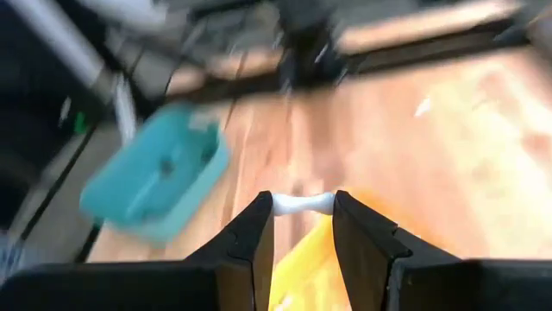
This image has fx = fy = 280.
[request] Find the distance between the whitish bone-shaped trinket located at (303, 205) and the camera. (Unit: inches) Just the number.
[reply] 4.2
[request] Is pixel (65, 112) set back farther from the camera than pixel (328, 180)? True or false?
[reply] True.
[request] Need depth of pixel (288, 151) from the camera. (Unit: inches) Just the number.
[reply] 18.0
[request] What's the distance from my viewpoint to pixel (137, 98)? (Unit: inches) Just the number.
[reply] 22.9
[request] Is pixel (534, 34) less than 40 inches away from where the picture was taken? True or false?
[reply] True.
[request] Which lies at a shorter distance from the camera: pixel (491, 34) or pixel (356, 252)?
[reply] pixel (356, 252)
[request] Find the distance between pixel (288, 151) and the whitish bone-shaped trinket located at (303, 205). (Unit: inches) Just the number.
[reply] 13.9
